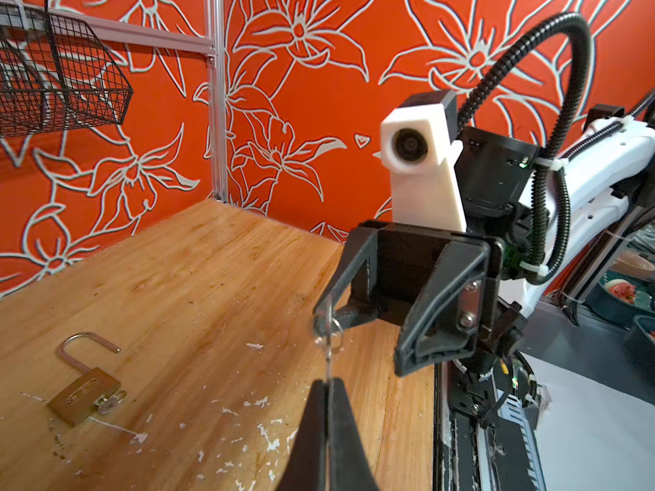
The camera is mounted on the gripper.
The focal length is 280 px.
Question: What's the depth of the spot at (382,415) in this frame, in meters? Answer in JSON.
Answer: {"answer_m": 0.407}

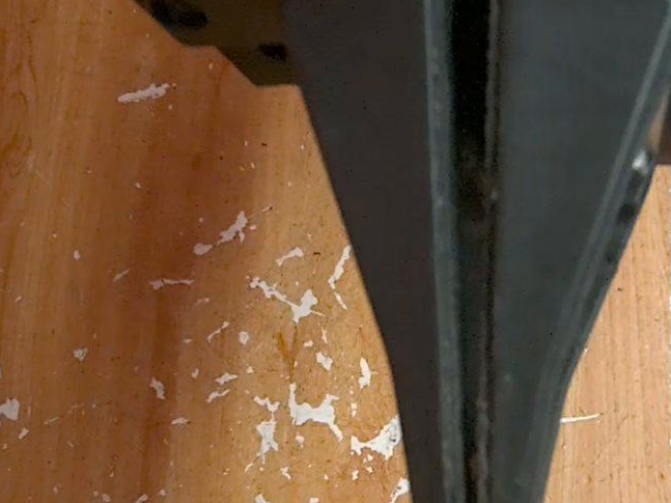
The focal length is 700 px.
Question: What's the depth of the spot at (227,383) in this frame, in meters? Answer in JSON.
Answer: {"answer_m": 0.376}

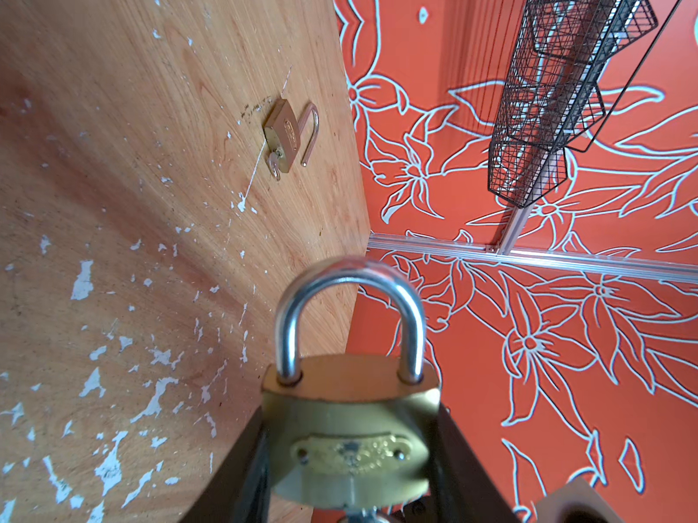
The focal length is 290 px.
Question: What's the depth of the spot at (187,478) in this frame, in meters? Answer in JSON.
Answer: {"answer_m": 0.246}

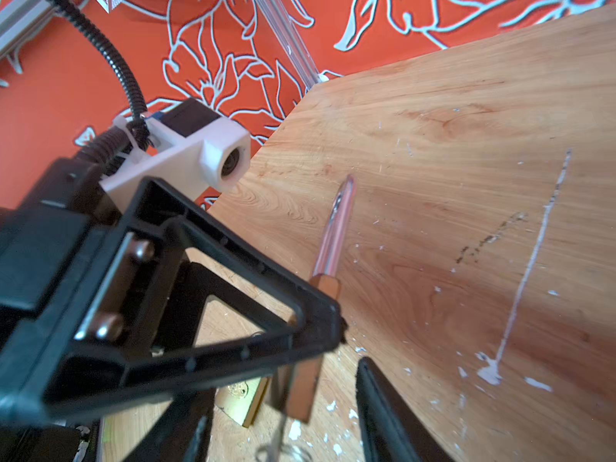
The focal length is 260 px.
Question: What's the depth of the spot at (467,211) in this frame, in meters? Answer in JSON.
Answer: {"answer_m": 0.235}

